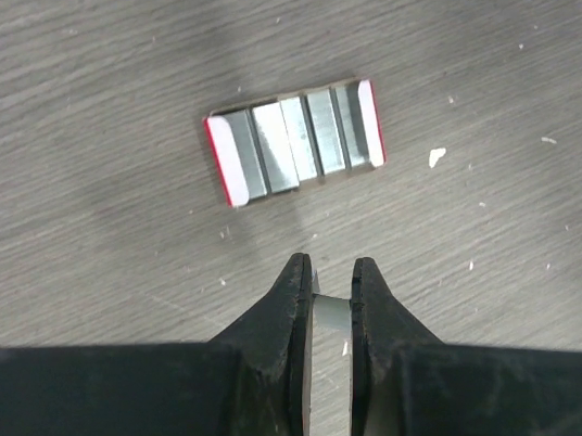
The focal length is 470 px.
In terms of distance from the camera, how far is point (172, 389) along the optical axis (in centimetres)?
3.5

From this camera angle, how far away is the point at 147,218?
0.673 feet

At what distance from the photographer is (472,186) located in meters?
0.229

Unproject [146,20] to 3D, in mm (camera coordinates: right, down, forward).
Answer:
(-56, -77, 187)

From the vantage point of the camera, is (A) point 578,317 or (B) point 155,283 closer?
(B) point 155,283

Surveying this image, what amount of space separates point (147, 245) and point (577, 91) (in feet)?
0.733

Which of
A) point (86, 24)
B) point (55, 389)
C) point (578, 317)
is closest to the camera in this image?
point (55, 389)

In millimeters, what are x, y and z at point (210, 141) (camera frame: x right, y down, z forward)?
(-32, -31, 192)

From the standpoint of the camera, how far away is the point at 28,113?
0.617 ft

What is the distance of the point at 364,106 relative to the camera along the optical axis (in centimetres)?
19.7

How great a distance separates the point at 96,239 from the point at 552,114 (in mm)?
225

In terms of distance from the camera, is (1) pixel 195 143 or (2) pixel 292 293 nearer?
(2) pixel 292 293

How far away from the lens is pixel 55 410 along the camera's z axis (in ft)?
0.107

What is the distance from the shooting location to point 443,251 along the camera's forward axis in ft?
0.770

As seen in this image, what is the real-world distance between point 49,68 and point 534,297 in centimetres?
25.9

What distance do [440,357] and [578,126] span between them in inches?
9.80

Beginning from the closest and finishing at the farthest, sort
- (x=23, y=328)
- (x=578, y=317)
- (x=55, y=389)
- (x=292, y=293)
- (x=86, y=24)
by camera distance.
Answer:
(x=55, y=389) < (x=292, y=293) < (x=86, y=24) < (x=23, y=328) < (x=578, y=317)

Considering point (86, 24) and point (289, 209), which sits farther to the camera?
point (289, 209)

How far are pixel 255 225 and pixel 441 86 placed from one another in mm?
108

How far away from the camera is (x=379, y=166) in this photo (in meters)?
0.217

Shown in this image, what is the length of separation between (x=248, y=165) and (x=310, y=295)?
0.093 metres

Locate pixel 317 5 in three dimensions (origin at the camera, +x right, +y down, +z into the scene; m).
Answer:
(0.012, -0.090, 0.196)

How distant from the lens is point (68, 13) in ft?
0.597
